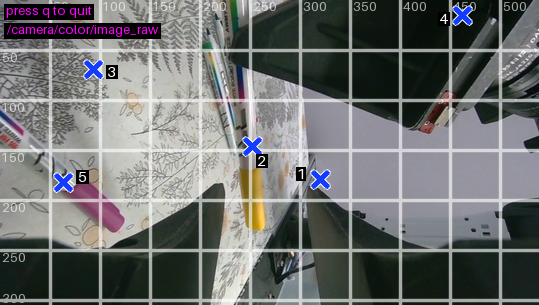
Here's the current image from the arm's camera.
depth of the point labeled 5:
14 centimeters
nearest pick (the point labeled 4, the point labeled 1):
the point labeled 4
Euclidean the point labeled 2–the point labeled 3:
12 centimeters
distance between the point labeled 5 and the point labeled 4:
20 centimeters
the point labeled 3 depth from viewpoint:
17 centimeters
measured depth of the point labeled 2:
13 centimeters
